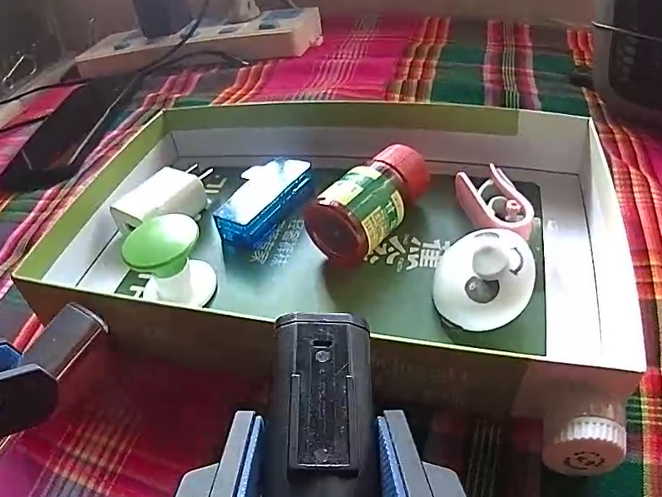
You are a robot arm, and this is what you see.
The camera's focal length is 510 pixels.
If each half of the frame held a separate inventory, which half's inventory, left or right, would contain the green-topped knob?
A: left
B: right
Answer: A: left
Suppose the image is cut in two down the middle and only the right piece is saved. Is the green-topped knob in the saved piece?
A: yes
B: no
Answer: B: no
